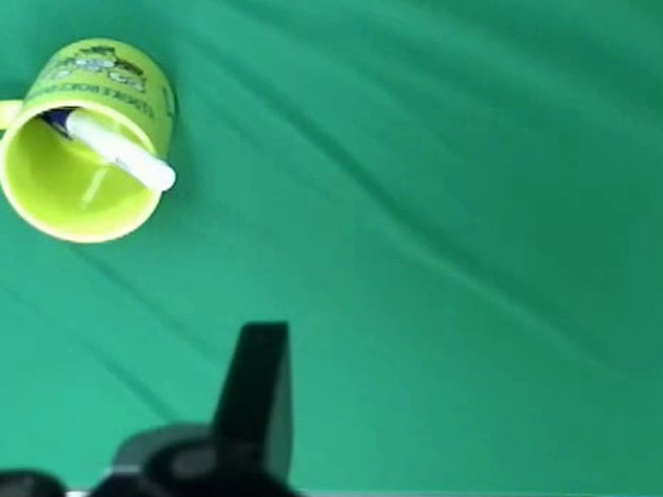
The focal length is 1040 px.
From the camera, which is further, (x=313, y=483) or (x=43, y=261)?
(x=313, y=483)

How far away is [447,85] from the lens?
0.647m

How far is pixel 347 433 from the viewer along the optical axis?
79.7cm

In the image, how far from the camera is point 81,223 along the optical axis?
1.957 feet

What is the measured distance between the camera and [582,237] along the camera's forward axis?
2.324 feet

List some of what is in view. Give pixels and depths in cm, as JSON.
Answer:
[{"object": "marker", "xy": [121, 152], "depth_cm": 55.9}]

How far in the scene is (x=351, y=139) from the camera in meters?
0.665

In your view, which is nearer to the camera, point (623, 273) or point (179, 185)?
point (179, 185)

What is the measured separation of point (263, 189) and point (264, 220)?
0.076 feet

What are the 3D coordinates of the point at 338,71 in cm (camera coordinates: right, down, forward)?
(0.5, -10.9, 64.0)

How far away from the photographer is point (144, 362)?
753mm

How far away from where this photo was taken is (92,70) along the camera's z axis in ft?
1.914

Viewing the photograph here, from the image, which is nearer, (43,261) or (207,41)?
(207,41)

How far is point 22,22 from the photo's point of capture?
2.025 feet

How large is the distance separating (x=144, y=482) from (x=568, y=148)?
591 millimetres

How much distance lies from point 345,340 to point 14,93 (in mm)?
279

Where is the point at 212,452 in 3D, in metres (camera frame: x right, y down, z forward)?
(-0.013, 0.023, 0.118)

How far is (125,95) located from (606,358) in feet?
1.332
